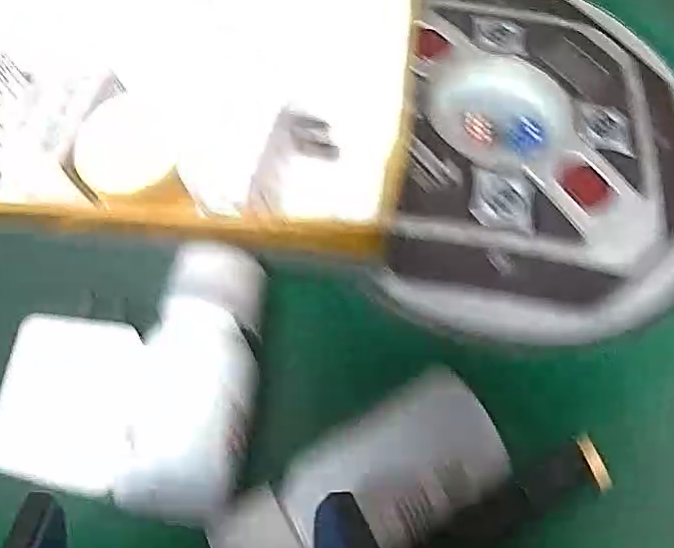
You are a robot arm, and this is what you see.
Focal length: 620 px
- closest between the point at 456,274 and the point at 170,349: point at 170,349
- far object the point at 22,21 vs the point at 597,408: point at 22,21
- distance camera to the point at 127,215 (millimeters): 172
